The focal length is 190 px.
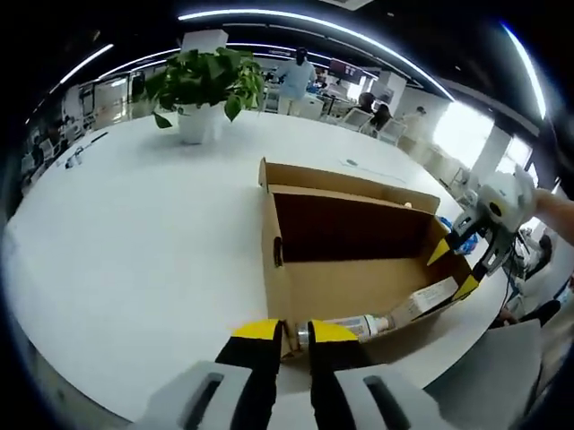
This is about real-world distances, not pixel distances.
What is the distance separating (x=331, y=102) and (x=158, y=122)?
3.09 metres

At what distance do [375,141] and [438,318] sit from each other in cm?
104.0

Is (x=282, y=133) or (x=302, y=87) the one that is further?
(x=302, y=87)

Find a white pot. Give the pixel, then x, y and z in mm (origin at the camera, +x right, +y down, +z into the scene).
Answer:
[194, 125], at (-277, -293, 400)

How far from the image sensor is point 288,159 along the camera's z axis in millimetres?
469

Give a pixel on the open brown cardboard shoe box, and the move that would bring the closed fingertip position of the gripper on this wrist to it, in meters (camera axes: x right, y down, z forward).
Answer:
[354,251], offset (0.094, -0.022, 0.158)

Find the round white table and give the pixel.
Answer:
[117,242]

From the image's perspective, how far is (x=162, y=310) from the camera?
6.26 inches

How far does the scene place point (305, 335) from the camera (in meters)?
0.15

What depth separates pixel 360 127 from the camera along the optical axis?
224.1cm

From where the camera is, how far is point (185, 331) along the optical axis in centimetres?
15.4

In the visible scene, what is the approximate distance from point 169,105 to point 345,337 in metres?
0.60

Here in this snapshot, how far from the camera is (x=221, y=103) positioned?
383mm

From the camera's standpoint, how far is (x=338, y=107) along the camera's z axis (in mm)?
2560

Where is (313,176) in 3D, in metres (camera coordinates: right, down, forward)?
(0.034, -0.110, 0.353)

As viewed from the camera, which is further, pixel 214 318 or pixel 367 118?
pixel 367 118

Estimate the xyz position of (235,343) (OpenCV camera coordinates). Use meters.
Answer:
(-0.027, 0.049, 0.071)

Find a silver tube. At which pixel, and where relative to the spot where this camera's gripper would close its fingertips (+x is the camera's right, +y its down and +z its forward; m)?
(361, 325), offset (0.072, 0.047, 0.049)

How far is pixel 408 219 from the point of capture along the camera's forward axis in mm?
265

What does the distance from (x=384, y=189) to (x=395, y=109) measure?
5.81 metres

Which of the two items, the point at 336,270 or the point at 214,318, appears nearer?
the point at 214,318
